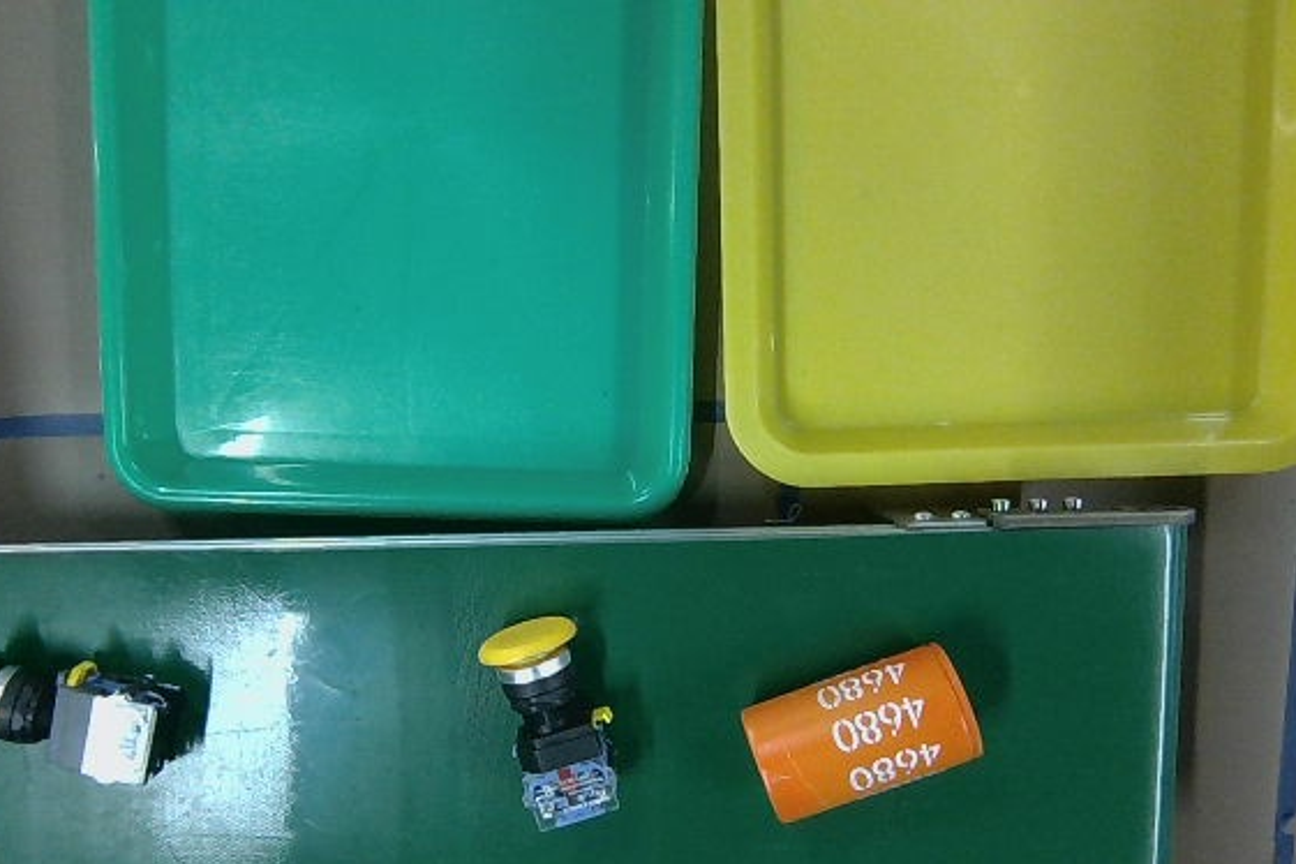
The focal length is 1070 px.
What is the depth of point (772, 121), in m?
0.457
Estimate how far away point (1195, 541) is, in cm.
49.0
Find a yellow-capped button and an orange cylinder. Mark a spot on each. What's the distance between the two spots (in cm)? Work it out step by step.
Yellow-capped button: pixel (527, 641), depth ≈ 41.9 cm
Orange cylinder: pixel (881, 726), depth ≈ 40.7 cm
Difference in the image plane ≈ 13.9 cm
Depth difference = 41.9 - 40.7 = 1.2 cm
Distance = sqrt(difference in the image plane^2 + depth difference^2) = sqrt(13.9^2 + 1.2^2) = 14.0 cm
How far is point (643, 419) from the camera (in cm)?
47.7
